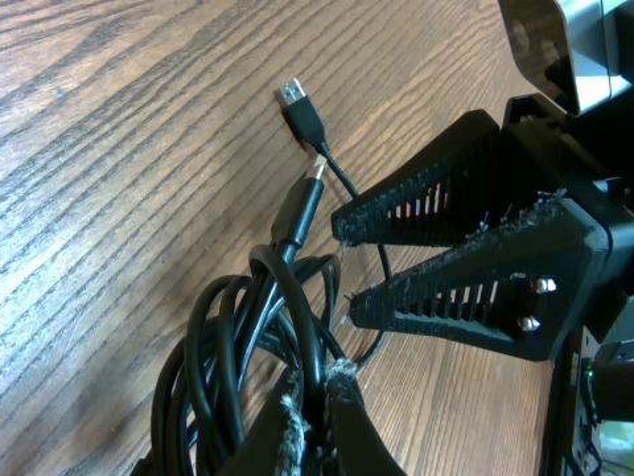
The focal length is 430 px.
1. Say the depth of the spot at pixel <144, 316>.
Around 17.7 centimetres.
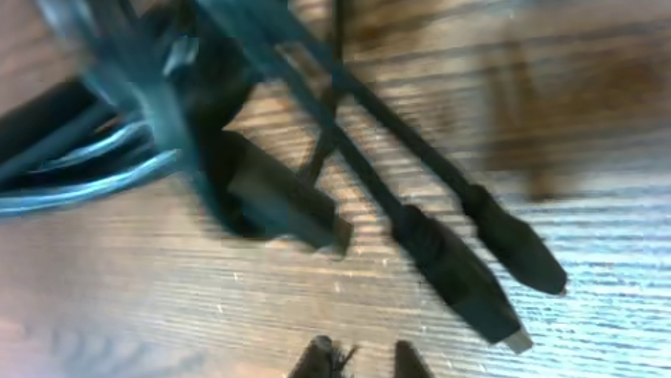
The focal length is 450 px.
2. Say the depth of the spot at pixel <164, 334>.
Around 23.8 centimetres.
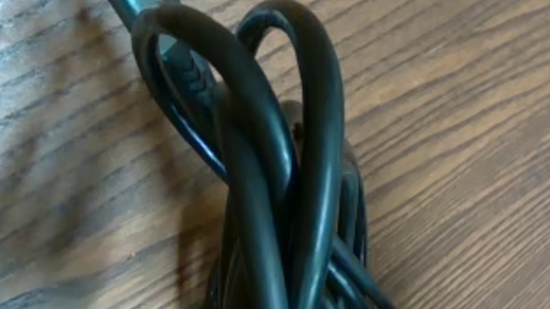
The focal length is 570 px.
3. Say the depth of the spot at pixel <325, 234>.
Around 8.2 centimetres.
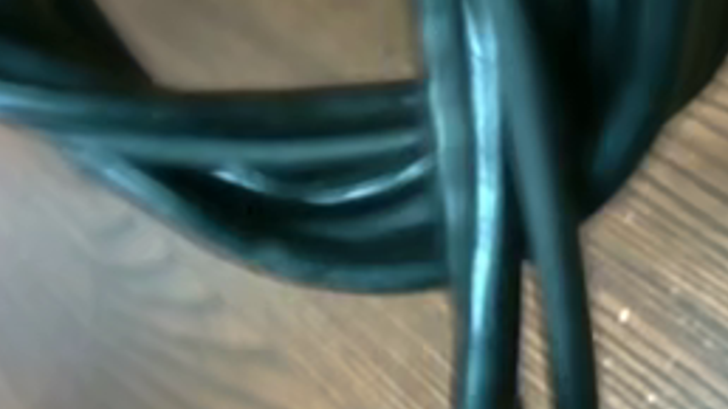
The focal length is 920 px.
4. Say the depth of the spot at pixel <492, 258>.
Around 7.5 centimetres.
